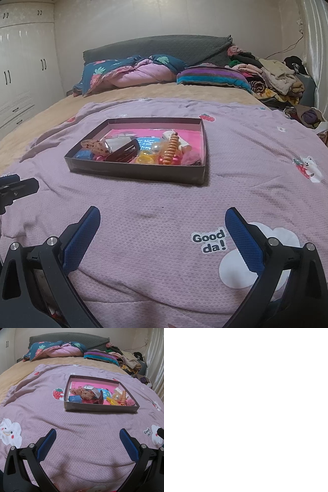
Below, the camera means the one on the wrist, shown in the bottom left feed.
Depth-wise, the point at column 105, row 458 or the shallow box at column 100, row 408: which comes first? point at column 105, row 458
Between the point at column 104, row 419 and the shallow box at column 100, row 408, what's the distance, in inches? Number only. 1.4
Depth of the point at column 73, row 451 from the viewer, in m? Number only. 0.165
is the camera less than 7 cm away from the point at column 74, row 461 No.
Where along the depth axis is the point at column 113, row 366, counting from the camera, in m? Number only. 0.898
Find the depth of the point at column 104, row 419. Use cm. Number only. 24.6
